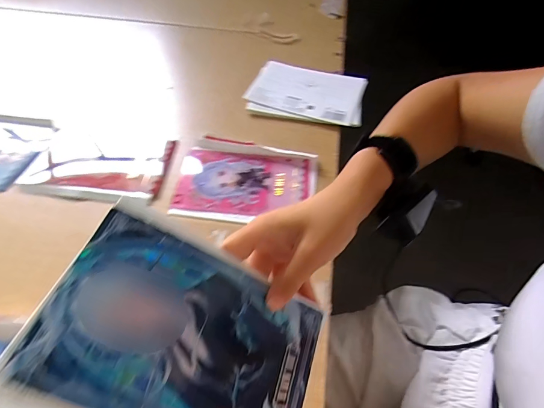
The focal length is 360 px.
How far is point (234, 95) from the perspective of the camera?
85.5cm

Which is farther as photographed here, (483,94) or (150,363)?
(483,94)

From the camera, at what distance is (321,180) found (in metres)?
0.489

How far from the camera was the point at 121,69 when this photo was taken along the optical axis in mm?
902

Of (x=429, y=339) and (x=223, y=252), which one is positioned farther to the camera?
(x=429, y=339)

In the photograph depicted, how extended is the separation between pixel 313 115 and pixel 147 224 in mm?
393

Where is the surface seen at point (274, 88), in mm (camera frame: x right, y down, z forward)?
(4, -194, 599)

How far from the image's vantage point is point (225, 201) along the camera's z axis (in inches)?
17.93

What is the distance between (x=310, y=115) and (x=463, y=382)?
1.352ft

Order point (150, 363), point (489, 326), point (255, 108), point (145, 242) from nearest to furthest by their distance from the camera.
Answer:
point (150, 363), point (145, 242), point (489, 326), point (255, 108)

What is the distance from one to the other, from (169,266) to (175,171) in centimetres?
27.2

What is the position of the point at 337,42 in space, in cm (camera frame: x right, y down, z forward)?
(13.5, -33.5, 74.1)

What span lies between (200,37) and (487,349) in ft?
2.490

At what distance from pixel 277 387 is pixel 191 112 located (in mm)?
814

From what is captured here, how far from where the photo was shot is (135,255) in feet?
0.756

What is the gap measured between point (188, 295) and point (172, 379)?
0.050m

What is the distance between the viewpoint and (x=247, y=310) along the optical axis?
0.254 metres

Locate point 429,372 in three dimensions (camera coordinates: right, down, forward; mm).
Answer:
(189, 202, 428)

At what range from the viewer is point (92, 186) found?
46.2 cm

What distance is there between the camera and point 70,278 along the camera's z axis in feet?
0.684

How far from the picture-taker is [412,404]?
415 mm

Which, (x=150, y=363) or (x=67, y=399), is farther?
(x=150, y=363)

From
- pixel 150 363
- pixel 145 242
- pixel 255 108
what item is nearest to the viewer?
pixel 150 363
